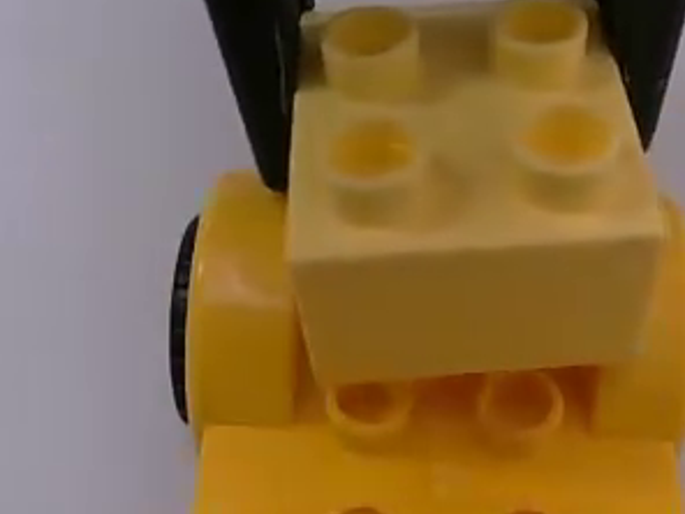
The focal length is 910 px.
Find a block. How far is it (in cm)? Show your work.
Position in the image: (477, 228)
Endpoints: (287, 201), (651, 174)
Span in the image = sqrt((651 - 287)^2 + (201 - 174)^2) = 365 px
Actual span ≈ 3.3 cm
Depth = focal length * actual span / span in the image = 910 * 3.3 / 365 = 8.2 cm
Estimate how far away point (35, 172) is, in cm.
14.8
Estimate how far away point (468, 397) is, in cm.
10.1
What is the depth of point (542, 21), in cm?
9.2
